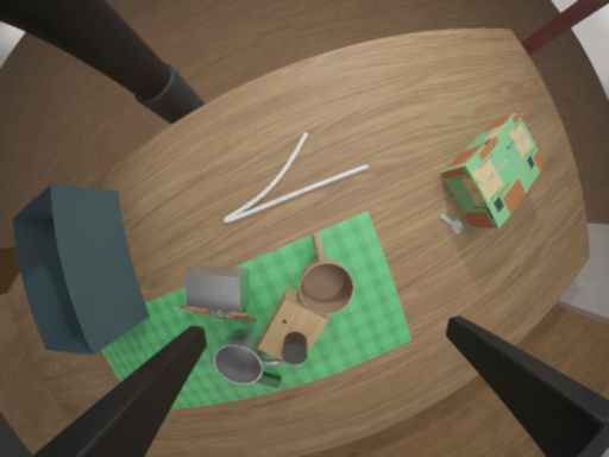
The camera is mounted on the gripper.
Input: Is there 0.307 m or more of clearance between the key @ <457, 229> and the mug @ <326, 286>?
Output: no
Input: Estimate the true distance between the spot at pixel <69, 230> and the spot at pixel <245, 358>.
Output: 0.337 m
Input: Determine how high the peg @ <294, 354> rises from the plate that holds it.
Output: 0.033 m
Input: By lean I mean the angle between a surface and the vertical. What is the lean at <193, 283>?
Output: 90°
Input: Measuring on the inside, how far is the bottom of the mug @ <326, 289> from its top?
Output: 0.050 m
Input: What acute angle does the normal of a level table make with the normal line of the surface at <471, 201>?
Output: 90°
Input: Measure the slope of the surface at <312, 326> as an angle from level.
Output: 0°
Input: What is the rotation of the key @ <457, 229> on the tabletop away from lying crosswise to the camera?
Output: 29°
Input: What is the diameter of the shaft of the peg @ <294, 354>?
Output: 0.031 m
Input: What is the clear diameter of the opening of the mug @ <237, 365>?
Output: 0.070 m
